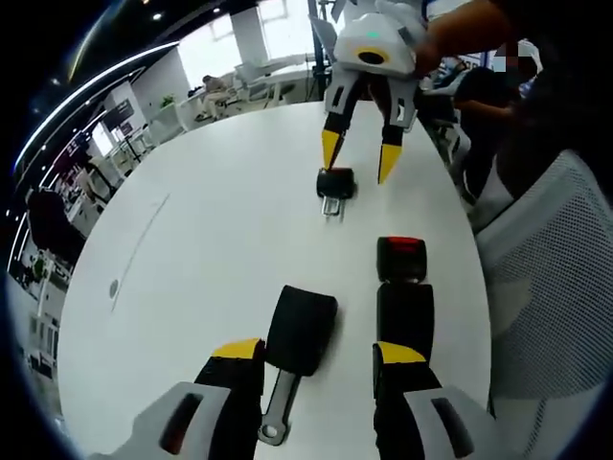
> Estimate the true distance between the spot at 228,287 and the spot at 215,325. Answer in cm.
Roughly 5.0 cm in a straight line.
> Estimate the distance from the camera to the spot at 228,287. Answer in cm.
About 23.2 cm.
> distance from camera to the spot at 258,106 in cm?
It's roughly 230.8 cm from the lens.
> Depth reading at the spot at 215,91 in cm?
251.3 cm.
> Is it the spot at 314,121 or the spot at 215,325 that's closer to the camera?
It looks like the spot at 215,325 is nearer.
> the depth at the spot at 452,285 in cm?
Looks like 19.3 cm.
> From where this photo was taken, how far away is the spot at 193,194 in cm?
About 35.8 cm.
